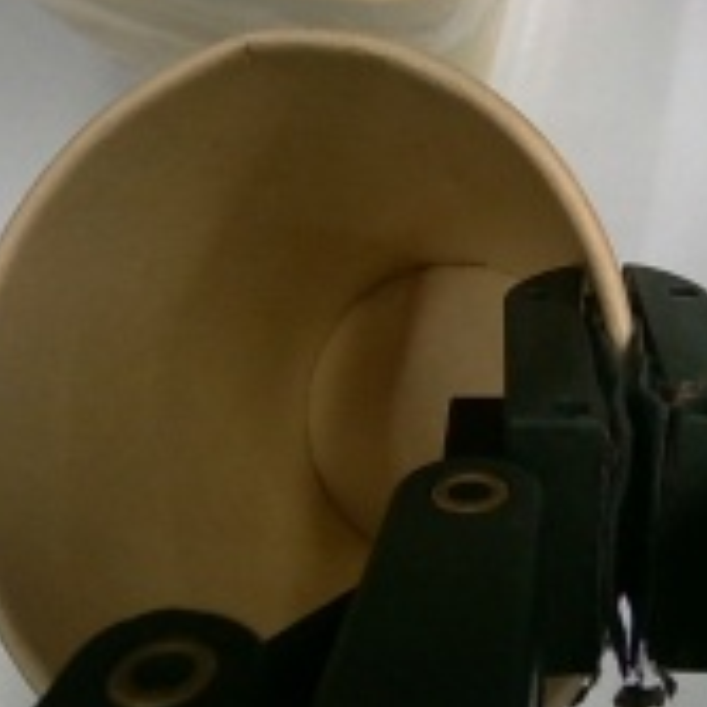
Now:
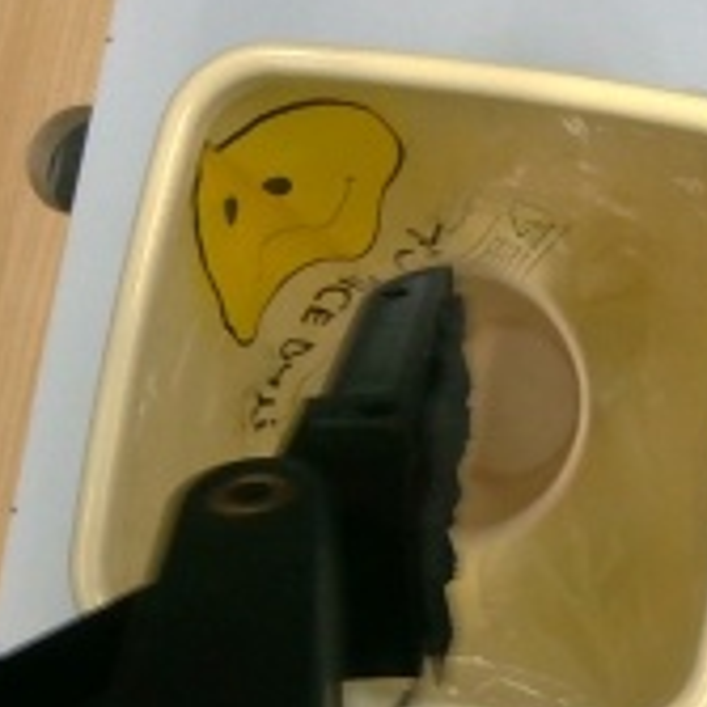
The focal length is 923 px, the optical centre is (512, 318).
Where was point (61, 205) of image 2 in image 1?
out of view
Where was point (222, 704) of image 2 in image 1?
on the gripper
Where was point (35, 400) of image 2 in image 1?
out of view
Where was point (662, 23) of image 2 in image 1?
out of view
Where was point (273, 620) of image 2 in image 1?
on the gripper
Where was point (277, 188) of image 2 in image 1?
out of view
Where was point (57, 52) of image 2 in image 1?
out of view
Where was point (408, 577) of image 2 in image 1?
on the gripper
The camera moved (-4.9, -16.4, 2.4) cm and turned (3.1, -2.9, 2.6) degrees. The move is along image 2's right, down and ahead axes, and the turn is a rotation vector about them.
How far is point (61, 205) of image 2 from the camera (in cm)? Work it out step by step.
Same point in image 1: out of view, so can't triangulate
Depth by eye ≈ 40.9 cm
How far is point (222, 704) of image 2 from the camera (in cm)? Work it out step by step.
Same point in image 1: it moves with the camera, so can't triangulate
Depth by eye ≈ 5.3 cm
